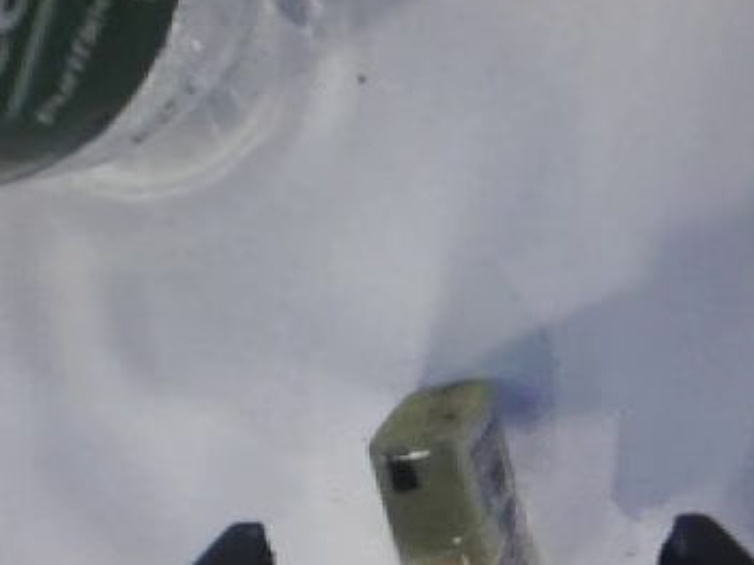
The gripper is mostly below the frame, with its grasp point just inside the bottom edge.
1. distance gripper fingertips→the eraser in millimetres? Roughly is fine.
around 5 mm
